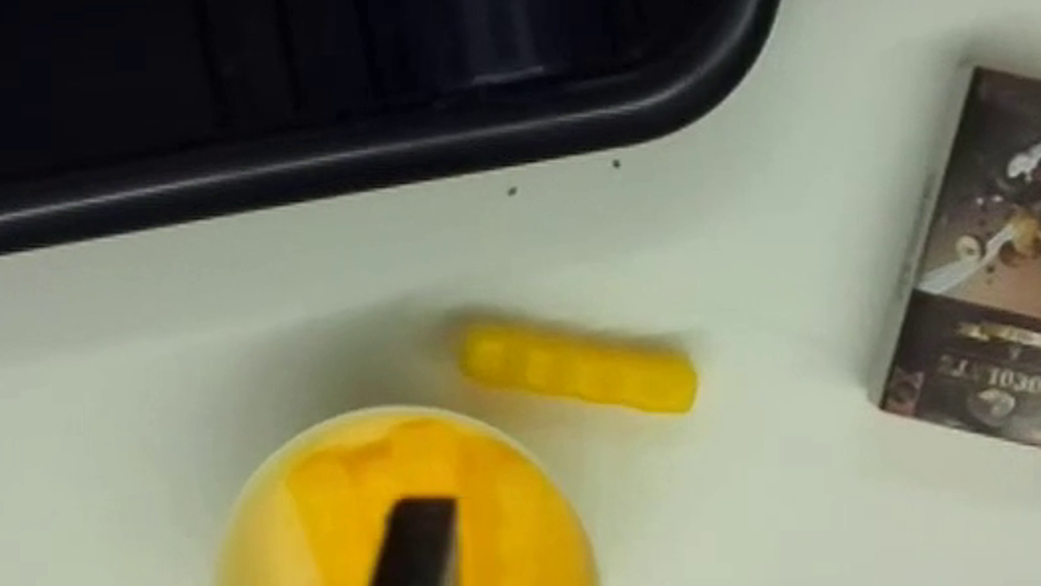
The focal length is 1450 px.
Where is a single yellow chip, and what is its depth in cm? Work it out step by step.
Position in the image: (576, 371)
Edges: (460, 348), (698, 386)
Size in the image = √((698 − 460)² + (386 − 348)²) = 241 px
Real size ≈ 5.2 cm
Depth = focal length × real size / size in the image = 1450 × 5.2 / 241 = 31.3 cm
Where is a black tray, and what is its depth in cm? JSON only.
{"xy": [242, 187], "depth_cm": 29.5}
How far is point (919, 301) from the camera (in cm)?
30.2
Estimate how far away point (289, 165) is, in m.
0.294
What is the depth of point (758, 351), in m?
0.324
